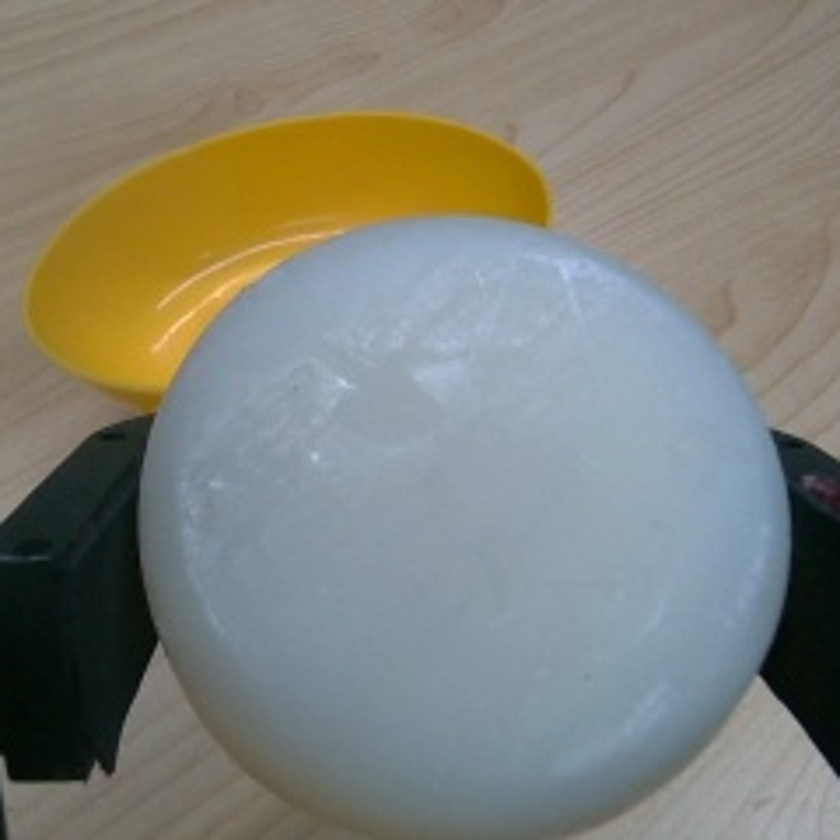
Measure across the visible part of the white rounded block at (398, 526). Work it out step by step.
Actual size: about 6.2 cm
Opposite edges: (141, 526), (785, 526)
Apparent size = 785 - 141 = 644 px
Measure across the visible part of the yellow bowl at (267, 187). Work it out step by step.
Actual size: about 11.9 cm
Opposite edges: (37, 338), (474, 133)
Apparent size = sqrt((474 - 37)^2 + (338 - 133)^2) = 483 px
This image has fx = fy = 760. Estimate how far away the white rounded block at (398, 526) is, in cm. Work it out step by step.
Distance = focal length * actual size / apparent size = 760 * 6.2 / 644 = 7.3 cm
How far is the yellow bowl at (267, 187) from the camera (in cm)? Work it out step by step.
Distance = focal length * actual size / apparent size = 760 * 11.9 / 483 = 18.7 cm
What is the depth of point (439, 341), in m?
0.074
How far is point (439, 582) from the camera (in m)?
0.067
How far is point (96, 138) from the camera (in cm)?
26.1
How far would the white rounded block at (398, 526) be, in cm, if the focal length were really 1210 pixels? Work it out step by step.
Distance = focal length * actual size / apparent size = 1210 * 6.2 / 644 = 11.6 cm
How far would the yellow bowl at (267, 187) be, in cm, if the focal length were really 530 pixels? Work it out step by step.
Distance = focal length * actual size / apparent size = 530 * 11.9 / 483 = 13.1 cm
